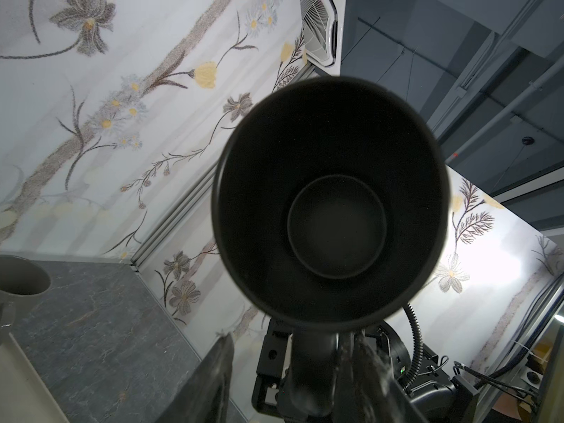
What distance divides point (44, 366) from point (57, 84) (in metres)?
0.440

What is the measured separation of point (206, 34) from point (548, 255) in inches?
44.60

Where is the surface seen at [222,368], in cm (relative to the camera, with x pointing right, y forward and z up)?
(-2.0, 8.1, -4.9)

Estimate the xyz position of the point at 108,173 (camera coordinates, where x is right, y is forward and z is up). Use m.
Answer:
(-0.426, 0.595, 0.089)

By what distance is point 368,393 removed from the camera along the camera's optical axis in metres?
0.063

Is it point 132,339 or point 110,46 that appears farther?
point 132,339

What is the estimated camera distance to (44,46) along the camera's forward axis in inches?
15.22

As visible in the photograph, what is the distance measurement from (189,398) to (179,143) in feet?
2.441

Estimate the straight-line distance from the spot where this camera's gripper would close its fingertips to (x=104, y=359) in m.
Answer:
0.555

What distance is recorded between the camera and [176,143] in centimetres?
70.6

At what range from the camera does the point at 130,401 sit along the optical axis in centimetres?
44.6

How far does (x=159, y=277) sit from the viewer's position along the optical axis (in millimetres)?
824

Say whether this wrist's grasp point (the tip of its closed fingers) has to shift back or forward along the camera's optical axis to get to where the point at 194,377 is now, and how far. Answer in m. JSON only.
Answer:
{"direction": "back", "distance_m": 0.025}

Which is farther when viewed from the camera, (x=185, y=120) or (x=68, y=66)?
(x=185, y=120)

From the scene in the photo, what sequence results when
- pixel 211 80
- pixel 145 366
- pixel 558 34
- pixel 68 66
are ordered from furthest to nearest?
pixel 558 34
pixel 211 80
pixel 145 366
pixel 68 66

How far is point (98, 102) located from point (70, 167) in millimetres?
147

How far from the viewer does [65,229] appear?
1.940 ft

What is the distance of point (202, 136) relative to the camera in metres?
0.765

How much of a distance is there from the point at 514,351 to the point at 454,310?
6.55 inches

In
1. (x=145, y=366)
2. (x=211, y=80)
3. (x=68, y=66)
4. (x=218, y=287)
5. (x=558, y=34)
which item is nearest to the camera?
(x=68, y=66)

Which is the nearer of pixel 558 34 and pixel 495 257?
pixel 495 257

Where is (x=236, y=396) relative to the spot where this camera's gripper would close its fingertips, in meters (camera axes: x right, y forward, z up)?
(-0.138, 0.623, -0.470)

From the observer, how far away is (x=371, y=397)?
0.203 ft

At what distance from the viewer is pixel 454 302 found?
0.700 meters

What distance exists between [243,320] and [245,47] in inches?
30.79

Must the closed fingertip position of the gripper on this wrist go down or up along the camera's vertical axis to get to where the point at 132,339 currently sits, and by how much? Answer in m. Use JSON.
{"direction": "down", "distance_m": 0.225}

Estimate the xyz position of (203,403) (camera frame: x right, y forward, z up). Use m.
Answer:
(-0.022, 0.067, -0.050)
